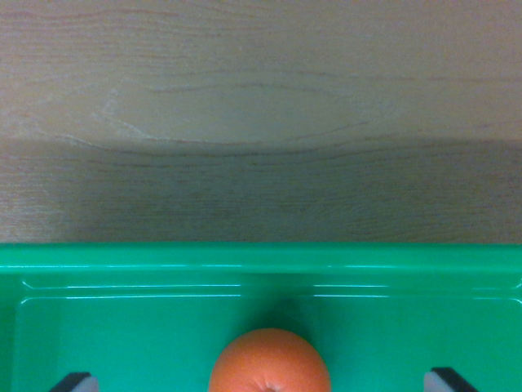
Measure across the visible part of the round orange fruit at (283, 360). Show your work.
Actual span: about 6.1 cm
Edges: (217, 360), (322, 360)
Apparent span = 322 - 217 = 105 px
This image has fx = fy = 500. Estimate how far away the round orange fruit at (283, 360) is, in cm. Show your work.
Distance from the camera = focal length * actual span / apparent span = 500 * 6.1 / 105 = 29.0 cm
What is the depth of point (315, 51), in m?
0.358
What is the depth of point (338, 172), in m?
0.350
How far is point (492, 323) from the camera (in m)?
0.337
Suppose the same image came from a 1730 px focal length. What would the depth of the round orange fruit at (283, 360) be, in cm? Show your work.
Distance from the camera = focal length * actual span / apparent span = 1730 * 6.1 / 105 = 100.5 cm
